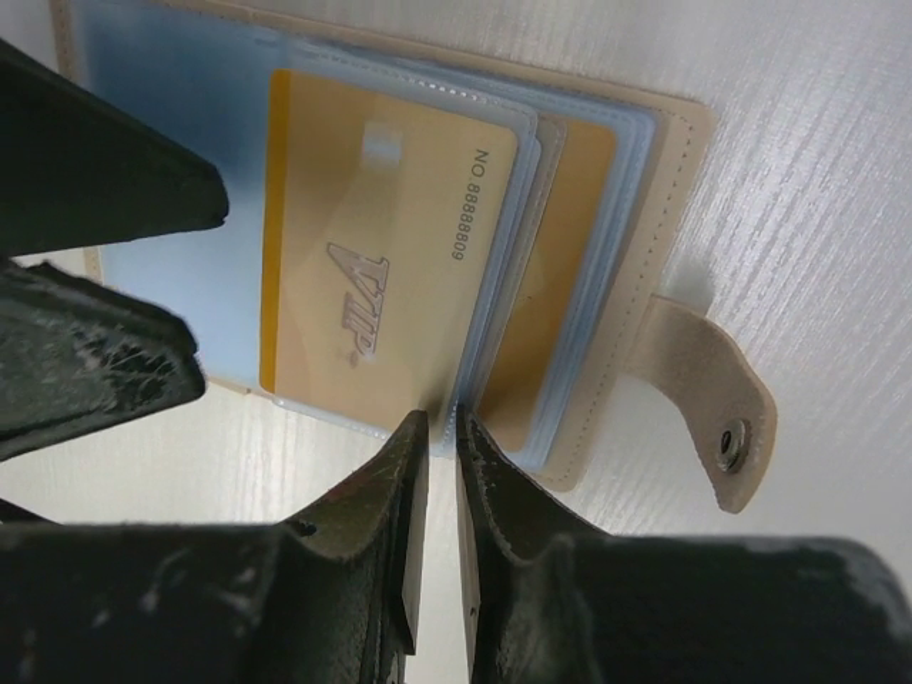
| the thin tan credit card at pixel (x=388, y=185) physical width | 5.4 centimeters |
